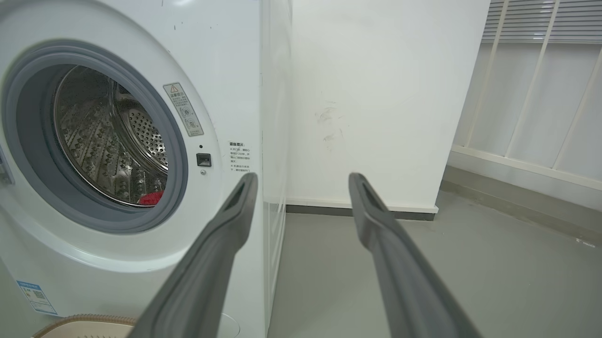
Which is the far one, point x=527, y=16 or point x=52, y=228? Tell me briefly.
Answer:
Point x=527, y=16 is further.
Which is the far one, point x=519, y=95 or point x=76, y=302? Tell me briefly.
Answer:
Point x=519, y=95 is further.
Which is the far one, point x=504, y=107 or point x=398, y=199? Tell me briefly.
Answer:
Point x=504, y=107 is further.
